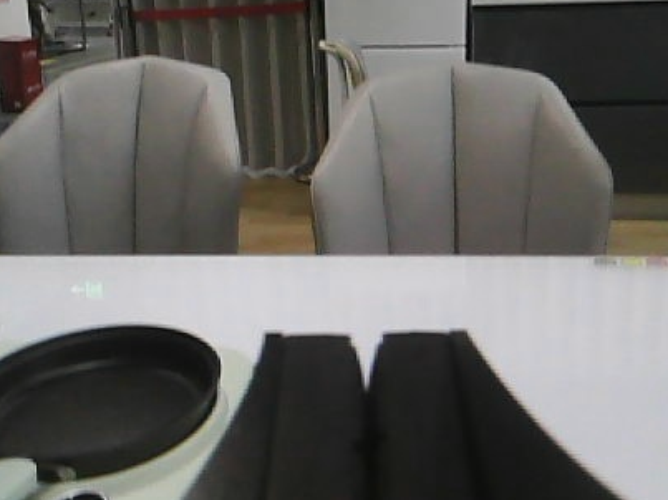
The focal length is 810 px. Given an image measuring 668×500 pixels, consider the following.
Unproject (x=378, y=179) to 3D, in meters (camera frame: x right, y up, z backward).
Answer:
(0.074, 0.117, -1.347)

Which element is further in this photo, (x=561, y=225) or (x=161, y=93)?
(x=161, y=93)

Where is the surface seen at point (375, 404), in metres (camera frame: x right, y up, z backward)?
(0.005, -0.018, -0.099)

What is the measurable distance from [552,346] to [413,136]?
68.4cm

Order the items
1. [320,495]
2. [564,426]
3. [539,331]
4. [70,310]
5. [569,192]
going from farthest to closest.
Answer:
[569,192]
[70,310]
[539,331]
[564,426]
[320,495]

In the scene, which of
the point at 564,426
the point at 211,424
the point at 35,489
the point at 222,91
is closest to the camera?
the point at 35,489

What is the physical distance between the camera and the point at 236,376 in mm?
584

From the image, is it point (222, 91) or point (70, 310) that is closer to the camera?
point (70, 310)

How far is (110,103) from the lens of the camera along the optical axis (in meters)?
1.537

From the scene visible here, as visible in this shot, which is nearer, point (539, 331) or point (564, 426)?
point (564, 426)

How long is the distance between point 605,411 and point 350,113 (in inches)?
31.53

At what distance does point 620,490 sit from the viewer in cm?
54.7

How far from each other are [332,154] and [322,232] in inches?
4.98

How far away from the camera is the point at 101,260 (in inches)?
38.45

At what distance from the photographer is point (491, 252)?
4.442 feet

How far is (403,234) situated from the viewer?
1365 mm

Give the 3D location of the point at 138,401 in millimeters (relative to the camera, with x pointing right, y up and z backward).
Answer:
(-131, -101, -565)

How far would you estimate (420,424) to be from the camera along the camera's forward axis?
0.311 feet

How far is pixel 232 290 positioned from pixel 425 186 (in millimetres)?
574

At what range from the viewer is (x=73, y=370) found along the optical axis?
0.606 metres

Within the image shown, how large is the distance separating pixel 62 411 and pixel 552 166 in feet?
3.033

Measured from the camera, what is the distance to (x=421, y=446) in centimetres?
9.1

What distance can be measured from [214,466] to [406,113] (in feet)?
4.275
